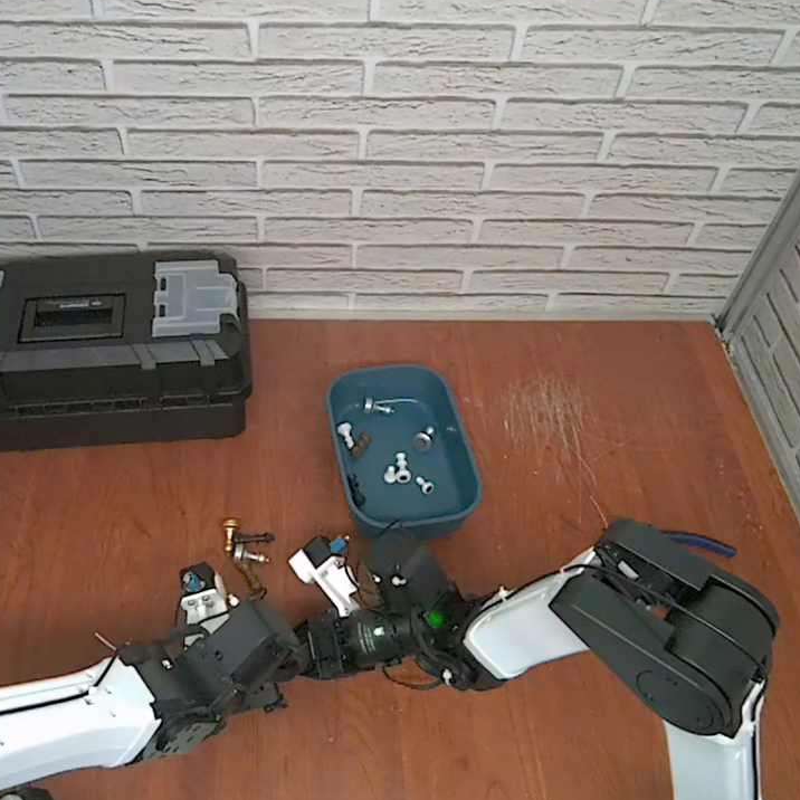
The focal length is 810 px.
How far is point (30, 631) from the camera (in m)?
0.923
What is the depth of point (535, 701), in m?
0.871
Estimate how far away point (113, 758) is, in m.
0.587
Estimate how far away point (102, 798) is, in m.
0.809
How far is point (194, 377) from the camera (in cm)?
95.6
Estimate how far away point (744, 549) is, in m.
0.991
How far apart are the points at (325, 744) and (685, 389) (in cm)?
71.6
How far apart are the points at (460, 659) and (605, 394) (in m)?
0.552
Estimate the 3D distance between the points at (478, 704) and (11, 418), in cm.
63.2
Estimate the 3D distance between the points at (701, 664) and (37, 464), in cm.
82.2
